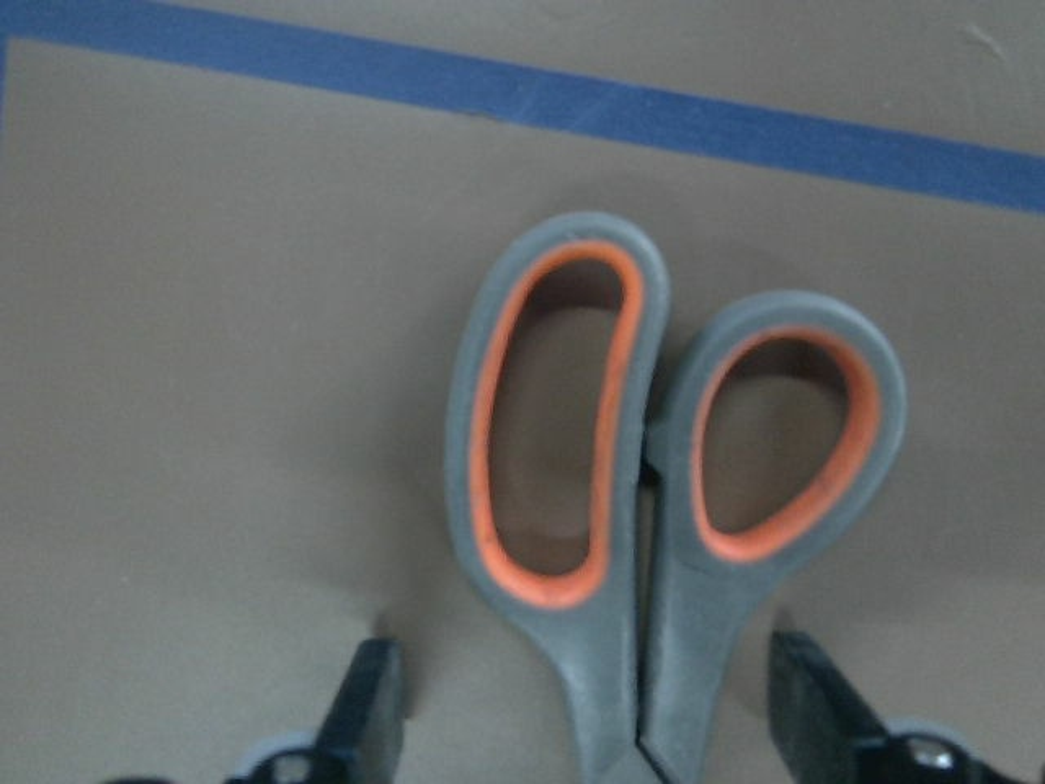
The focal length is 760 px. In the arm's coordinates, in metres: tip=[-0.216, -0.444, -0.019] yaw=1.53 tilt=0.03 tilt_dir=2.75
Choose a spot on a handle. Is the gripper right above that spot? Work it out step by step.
Handle: at (578, 613)
Going straight down, the gripper lands at: (582, 667)
Error right in the image ≈ -0.002 m
Error up in the image ≈ 0.020 m
Image right, in the arm's axes = (cos(yaw), sin(yaw)) = (cos(1.53), sin(1.53)) = (0.041, 0.999)
Image up, in the arm's axes = (-sin(yaw), cos(yaw)) = (-0.999, 0.041)
Move = error right · image right + error up · image up = -0.002 · (0.041, 0.999) + 0.020 · (-0.999, 0.041) = (-0.020, -0.001) m
Goal = tip + move = (-0.216, -0.444) + (-0.020, -0.001) = (-0.236, -0.445) m
Length of the move = √((-0.020)² + (-0.001)²) = 0.02002 m
Lined up (within 0.02 m)? 0.02002 ≥ 0.02, so no
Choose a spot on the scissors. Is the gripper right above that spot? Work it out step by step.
Scissors: at (640, 727)
Going straight down, the gripper lands at: (582, 667)
Error right in the image ≈ 0.010 m
Error up in the image ≈ -0.004 m
Image right, in the arm's axes = (cos(yaw), sin(yaw)) = (cos(1.53), sin(1.53)) = (0.041, 0.999)
Image up, in the arm's axes = (-sin(yaw), cos(yaw)) = (-0.999, 0.041)
Move = error right · image right + error up · image up = 0.010 · (0.041, 0.999) + (-0.004) · (-0.999, 0.041) = (0.004, 0.010) m
Goal = tip + move = (-0.216, -0.444) + (0.004, 0.010) = (-0.212, -0.434) m
Length of the move = √(0.004² + 0.010²) = 0.011 m
Lined up (within 0.02 m)? 0.011 < 0.02, so yes
